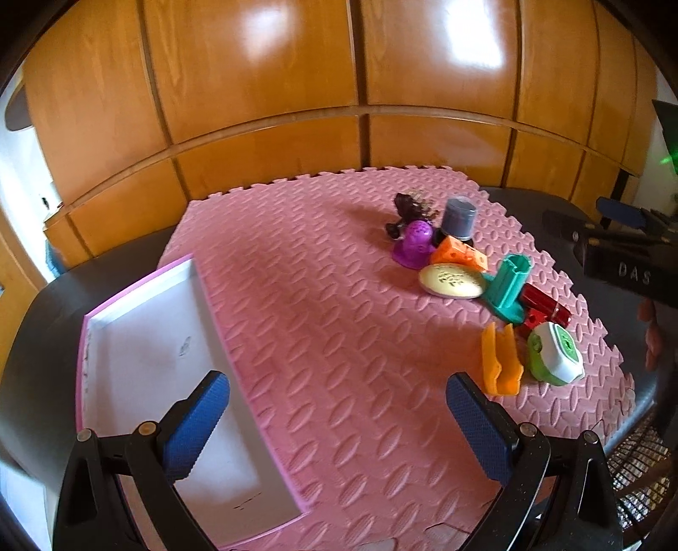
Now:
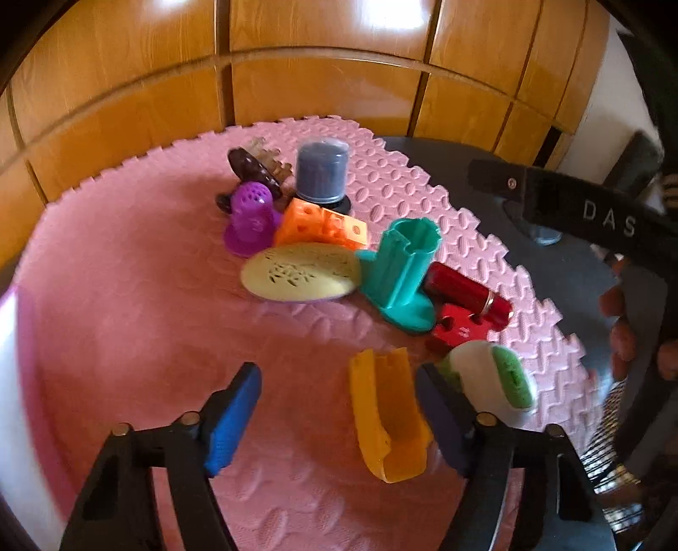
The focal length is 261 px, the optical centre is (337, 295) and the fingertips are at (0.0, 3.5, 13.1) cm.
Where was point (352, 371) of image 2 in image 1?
[482, 337]
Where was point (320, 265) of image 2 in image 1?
[466, 277]
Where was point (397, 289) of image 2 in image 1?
[505, 295]
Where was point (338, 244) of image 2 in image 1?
[471, 267]
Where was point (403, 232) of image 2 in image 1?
[512, 261]
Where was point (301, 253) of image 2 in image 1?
[454, 269]
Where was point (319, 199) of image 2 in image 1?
[459, 237]
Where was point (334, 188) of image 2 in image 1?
[467, 231]
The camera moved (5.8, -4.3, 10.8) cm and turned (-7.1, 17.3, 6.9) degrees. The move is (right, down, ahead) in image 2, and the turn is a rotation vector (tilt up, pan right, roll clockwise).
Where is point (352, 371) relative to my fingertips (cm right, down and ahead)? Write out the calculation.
Match in image 1: (482, 337)
Lens distortion: large, but it mostly cancels out here
With the camera's turn undone = (482, 337) rotated by (7.1, -17.3, -6.9) degrees = (392, 290)
Shift in y = 290 - 371 = -81 px
Pixels from centre = 290 - 295 = -5 px
Depth = (focal length * move down - pixels from centre * move ahead) / shift = (261 * (-4.3) - (-5) * 10.8) / (-81) = (-1122.3 - (-54)) / (-81) = -1068.3 / (-81) = 13.2 cm
Right of the camera = (x - centre x) * depth / focal length = (352 - 337) * 13.2 / 261 = 0.8 cm
Down from the camera = (y - centre y) * depth / focal length = (371 - 295) * 13.2 / 261 = 3.8 cm
From the fingertips = (right, down, depth) - fingertips = (0.8, 3.8, 13.2) - (0.0, 3.5, 13.1) = (0.8, 0.3, 0.1) cm
Would the fingertips close on that exact spot? yes
